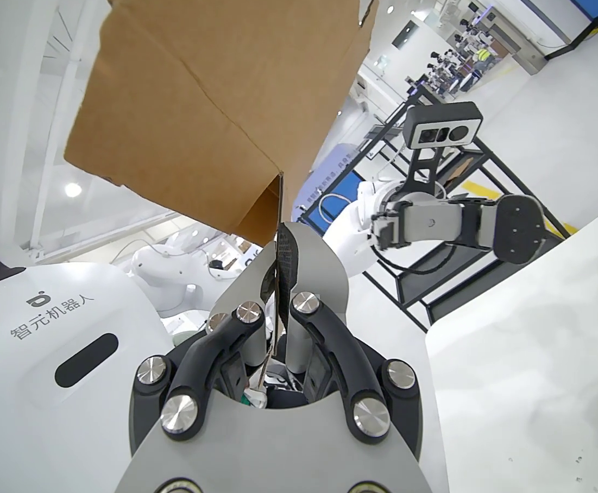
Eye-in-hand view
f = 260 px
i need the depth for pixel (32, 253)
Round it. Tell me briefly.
Pixel (32, 253) sits about 153 inches away.
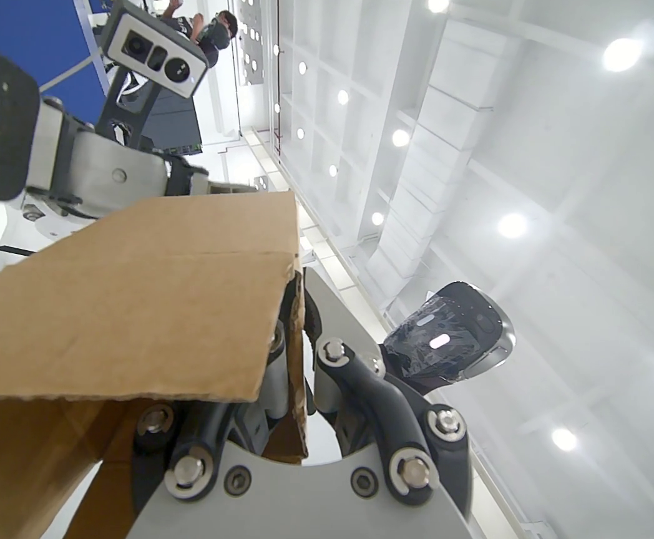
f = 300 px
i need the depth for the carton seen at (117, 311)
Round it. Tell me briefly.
The carton seen at (117, 311) sits about 2 inches away.
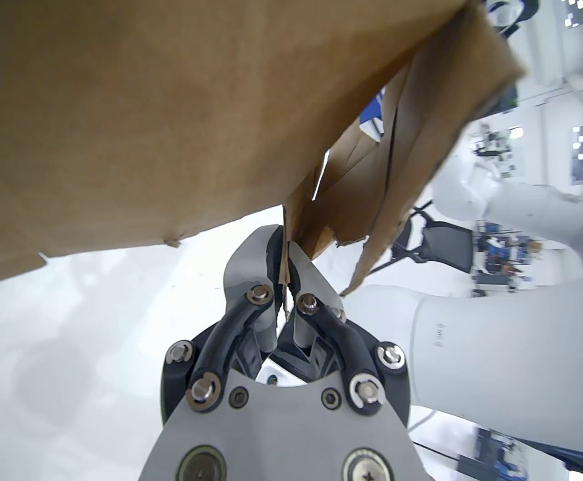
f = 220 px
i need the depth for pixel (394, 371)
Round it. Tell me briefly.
Pixel (394, 371) sits about 3 inches away.
